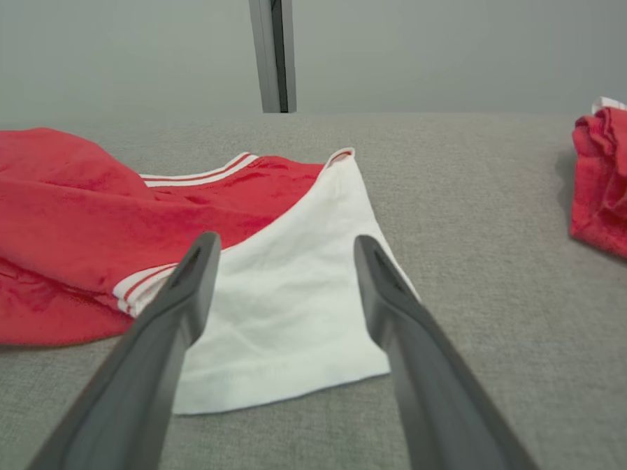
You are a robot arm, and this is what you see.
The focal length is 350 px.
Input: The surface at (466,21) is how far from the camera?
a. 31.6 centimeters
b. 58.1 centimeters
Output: b
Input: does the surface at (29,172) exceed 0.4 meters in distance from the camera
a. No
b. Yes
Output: a
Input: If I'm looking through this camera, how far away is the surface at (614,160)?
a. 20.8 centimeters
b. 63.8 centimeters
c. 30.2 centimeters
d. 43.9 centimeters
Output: a
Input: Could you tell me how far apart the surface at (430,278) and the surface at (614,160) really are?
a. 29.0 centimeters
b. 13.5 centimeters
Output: b
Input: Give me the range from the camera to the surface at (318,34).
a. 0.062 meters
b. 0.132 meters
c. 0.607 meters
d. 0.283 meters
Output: c
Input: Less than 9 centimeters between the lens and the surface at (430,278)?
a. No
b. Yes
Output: a
